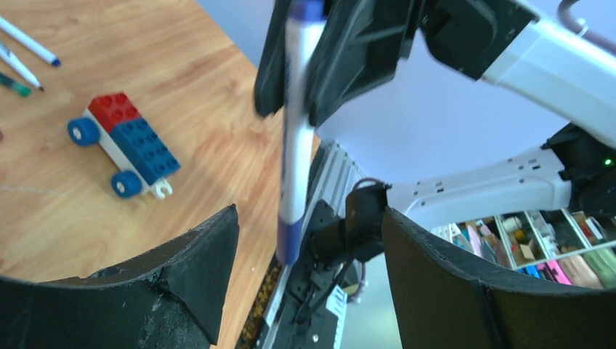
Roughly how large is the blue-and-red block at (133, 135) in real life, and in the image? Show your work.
Physical size ≈ 9.5 cm
Edge pixels: (102, 96), (166, 176)
Size in pixels = √((166 − 102)² + (176 − 96)²) = 102 px
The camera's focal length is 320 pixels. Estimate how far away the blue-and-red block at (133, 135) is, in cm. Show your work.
Distance from the camera = focal length × physical size ÷ size in pixels = 320 × 9.5 ÷ 102 = 29.8 cm
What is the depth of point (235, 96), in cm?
52.9
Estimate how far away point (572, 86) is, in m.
0.26
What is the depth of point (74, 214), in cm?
27.5
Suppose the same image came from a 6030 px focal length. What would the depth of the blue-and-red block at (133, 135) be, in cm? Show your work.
Distance from the camera = focal length × physical size ÷ size in pixels = 6030 × 9.5 ÷ 102 = 561.6 cm
